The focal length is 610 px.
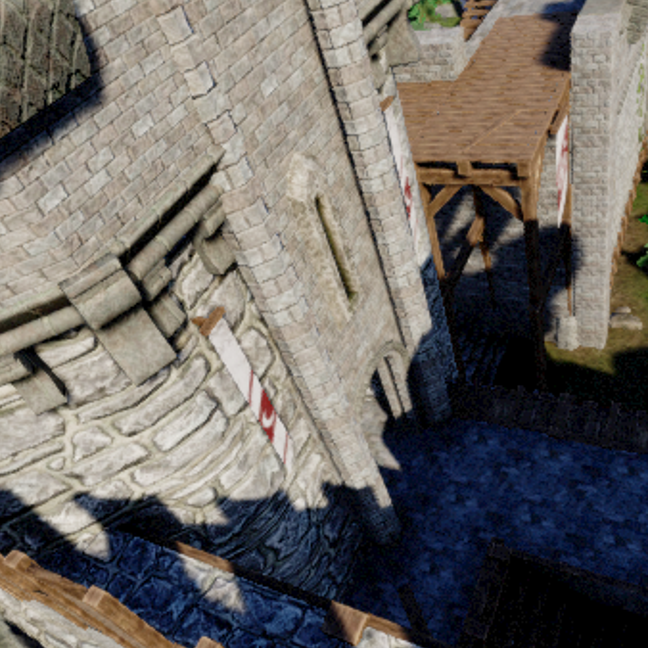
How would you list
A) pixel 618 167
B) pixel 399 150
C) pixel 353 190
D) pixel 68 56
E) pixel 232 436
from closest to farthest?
pixel 68 56 < pixel 232 436 < pixel 353 190 < pixel 399 150 < pixel 618 167

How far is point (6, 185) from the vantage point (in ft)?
15.0

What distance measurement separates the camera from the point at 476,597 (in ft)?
34.4

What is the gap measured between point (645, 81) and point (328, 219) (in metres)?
23.1

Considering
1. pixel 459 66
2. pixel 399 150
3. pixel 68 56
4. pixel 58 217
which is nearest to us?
pixel 68 56

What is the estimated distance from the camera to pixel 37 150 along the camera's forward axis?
4703mm

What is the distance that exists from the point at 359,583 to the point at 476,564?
7.26ft

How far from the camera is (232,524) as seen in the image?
27.6 feet

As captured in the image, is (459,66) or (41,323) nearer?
(41,323)

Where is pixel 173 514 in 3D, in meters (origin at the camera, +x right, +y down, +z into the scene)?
(-1.87, 2.42, 7.92)

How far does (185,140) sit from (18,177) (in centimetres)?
170

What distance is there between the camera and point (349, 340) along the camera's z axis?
33.0 ft

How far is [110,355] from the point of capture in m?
6.11

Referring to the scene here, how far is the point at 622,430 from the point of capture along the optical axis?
11952 millimetres

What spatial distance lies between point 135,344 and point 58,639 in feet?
19.0

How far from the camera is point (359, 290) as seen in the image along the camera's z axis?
9.82 metres

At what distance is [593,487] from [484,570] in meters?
2.67

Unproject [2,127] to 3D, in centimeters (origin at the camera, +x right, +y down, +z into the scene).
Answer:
(-204, -126, 416)

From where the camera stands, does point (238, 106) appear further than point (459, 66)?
No

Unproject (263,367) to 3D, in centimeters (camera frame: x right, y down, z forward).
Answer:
(-76, 58, 822)

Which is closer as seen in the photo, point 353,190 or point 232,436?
point 232,436

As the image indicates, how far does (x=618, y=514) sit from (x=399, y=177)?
7.27m

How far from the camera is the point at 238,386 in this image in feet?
24.2
